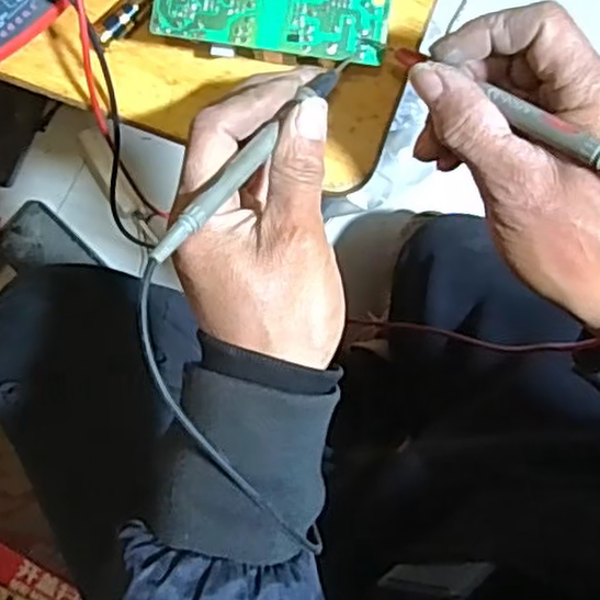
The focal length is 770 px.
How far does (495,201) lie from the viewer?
0.318 m

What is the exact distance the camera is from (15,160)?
94.5 cm

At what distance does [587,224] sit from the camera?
1.015 ft

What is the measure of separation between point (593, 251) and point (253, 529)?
17.5cm

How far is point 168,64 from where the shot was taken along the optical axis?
389mm

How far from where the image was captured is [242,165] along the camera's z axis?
0.320 meters

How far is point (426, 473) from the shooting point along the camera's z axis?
54.3 cm

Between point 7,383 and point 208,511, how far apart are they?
271mm

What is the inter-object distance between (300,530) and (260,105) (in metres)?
0.180

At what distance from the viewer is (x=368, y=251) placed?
2.972ft

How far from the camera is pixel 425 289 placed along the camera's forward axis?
0.721 meters

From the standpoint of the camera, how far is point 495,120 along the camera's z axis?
1.024 ft

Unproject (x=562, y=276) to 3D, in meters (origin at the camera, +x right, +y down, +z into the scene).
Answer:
(0.105, -0.012, 0.322)

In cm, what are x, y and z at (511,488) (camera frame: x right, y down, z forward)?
(12.9, 11.2, 51.5)

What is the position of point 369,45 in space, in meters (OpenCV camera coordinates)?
(0.033, -0.124, 0.359)
